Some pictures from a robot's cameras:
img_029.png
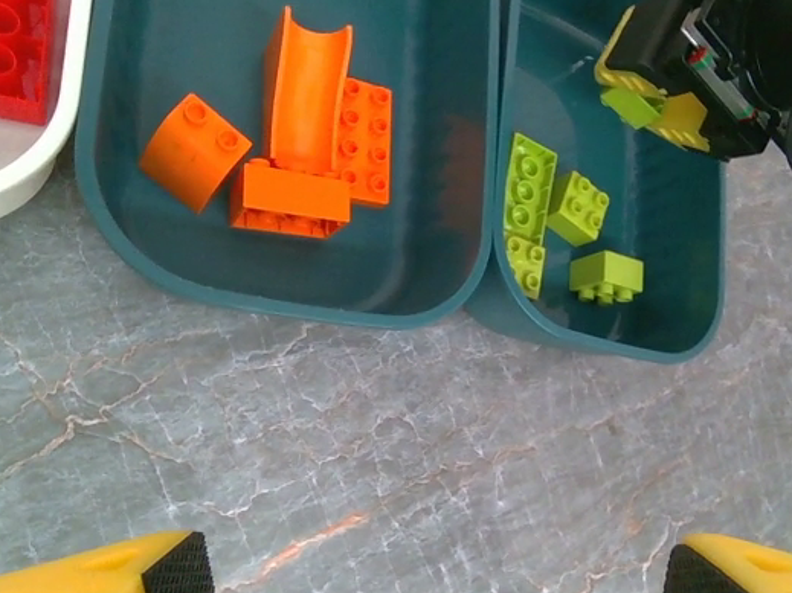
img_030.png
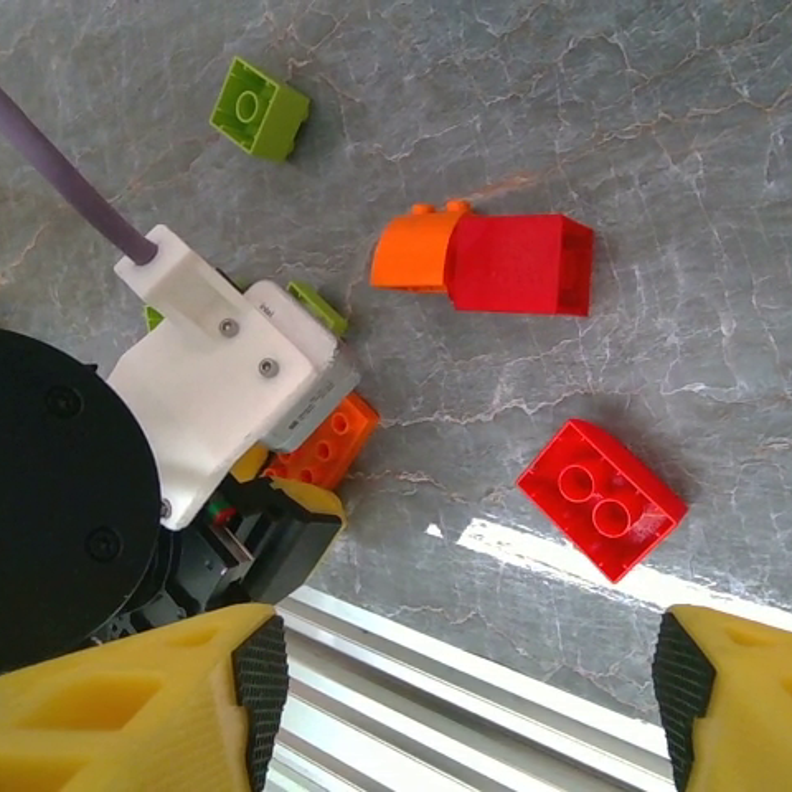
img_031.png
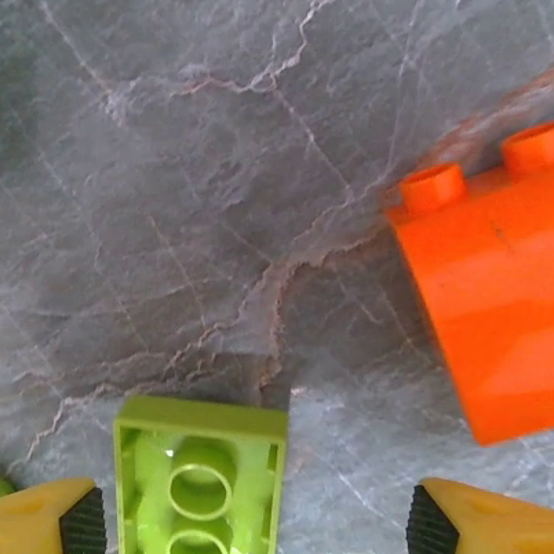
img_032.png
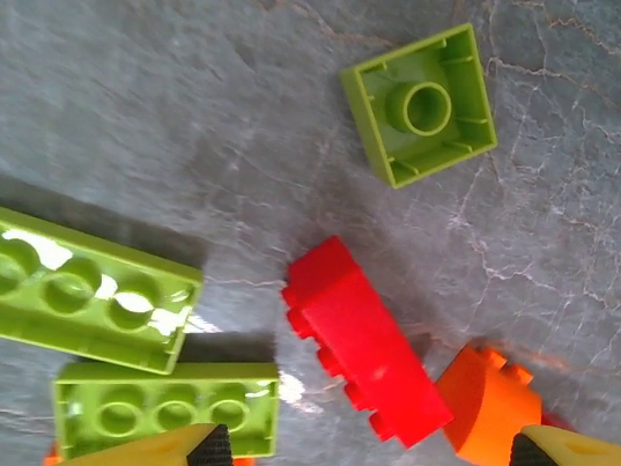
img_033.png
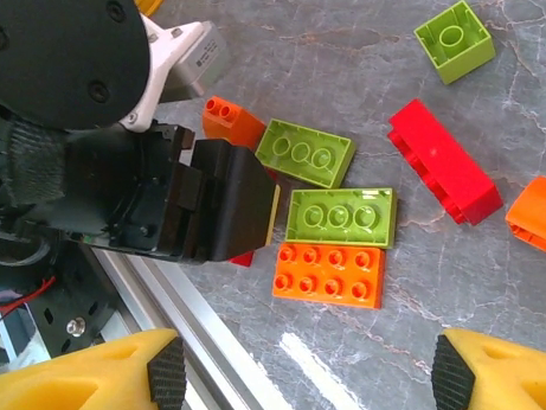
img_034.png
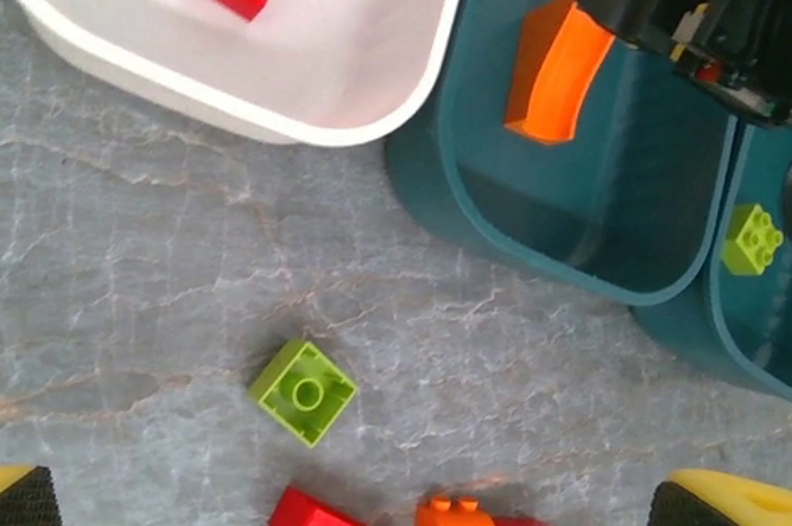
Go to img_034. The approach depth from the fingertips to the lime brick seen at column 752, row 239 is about 11.6 inches.
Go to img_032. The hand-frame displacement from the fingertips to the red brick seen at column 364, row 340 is 0.1 inches to the left, 0.1 inches up and 1.4 inches forward.
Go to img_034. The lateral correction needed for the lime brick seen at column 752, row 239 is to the right.
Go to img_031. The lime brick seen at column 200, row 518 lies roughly 0.7 inches from the fingertips.
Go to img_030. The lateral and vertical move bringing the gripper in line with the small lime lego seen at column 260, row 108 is 3.5 inches to the left and 2.4 inches up.
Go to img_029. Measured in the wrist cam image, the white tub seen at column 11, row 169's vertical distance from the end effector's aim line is 1.5 inches up.
